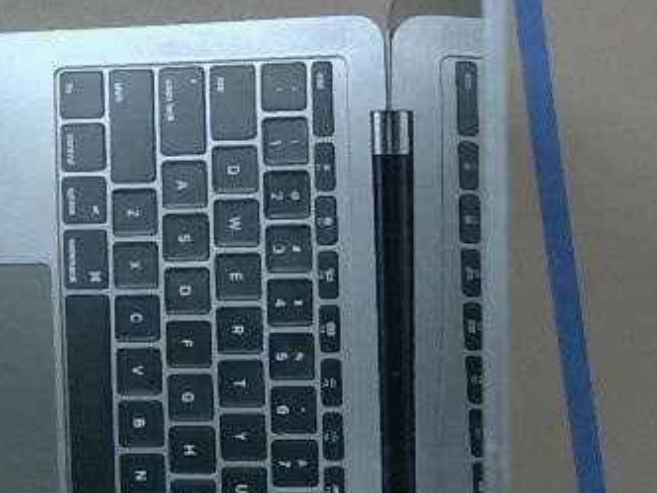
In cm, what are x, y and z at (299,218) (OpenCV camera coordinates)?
(-1.0, -1.0, 33.5)

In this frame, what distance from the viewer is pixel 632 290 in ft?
1.08

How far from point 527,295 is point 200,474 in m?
0.14

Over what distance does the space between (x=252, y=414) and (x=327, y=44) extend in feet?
0.45

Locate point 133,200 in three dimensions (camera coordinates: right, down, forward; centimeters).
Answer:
(-7.0, -1.7, 34.2)

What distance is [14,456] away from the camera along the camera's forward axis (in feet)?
1.16

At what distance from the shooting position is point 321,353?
33.7 cm

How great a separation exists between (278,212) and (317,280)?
0.03 m

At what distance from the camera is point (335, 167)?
1.095 feet

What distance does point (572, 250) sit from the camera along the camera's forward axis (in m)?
0.33

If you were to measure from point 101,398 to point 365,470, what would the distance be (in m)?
0.10

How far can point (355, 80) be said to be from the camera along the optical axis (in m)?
0.33

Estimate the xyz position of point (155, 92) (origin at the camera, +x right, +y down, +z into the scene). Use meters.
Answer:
(-0.063, -0.056, 0.340)

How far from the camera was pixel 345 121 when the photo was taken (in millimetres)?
332

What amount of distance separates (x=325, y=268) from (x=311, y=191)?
0.093ft

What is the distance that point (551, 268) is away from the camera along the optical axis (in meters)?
0.33

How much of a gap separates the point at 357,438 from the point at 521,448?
61 millimetres

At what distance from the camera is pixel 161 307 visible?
1.124 ft
